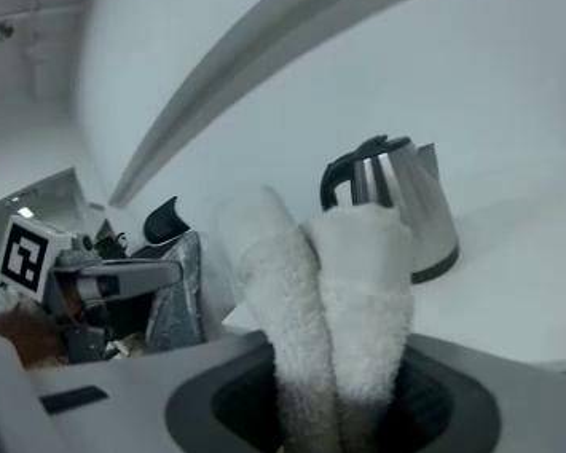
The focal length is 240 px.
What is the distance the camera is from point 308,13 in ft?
1.958

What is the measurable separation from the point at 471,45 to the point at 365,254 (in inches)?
27.56

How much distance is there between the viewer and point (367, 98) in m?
0.633

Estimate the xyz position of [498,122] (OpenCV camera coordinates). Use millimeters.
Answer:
(553, -271, 433)

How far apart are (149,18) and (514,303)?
5.356 feet

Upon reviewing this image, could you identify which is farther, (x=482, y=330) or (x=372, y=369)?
(x=482, y=330)

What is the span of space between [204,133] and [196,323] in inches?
35.46

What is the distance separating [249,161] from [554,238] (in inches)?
43.04

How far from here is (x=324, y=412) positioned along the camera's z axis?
0.074 meters

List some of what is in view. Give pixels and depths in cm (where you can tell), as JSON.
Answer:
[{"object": "cloth", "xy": [340, 278], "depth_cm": 7.8}, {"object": "kettle", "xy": [404, 214]}]

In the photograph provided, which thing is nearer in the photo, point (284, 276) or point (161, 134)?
point (284, 276)

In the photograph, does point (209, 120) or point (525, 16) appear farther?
point (209, 120)

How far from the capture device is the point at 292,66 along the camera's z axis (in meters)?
0.731

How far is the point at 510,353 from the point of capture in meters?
0.163

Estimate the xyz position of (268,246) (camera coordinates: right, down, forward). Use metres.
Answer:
(-0.005, 0.007, 0.089)

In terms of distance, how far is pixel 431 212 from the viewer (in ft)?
0.978

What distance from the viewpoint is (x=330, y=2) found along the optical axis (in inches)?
21.20

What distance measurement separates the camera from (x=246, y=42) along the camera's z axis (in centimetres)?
74.9
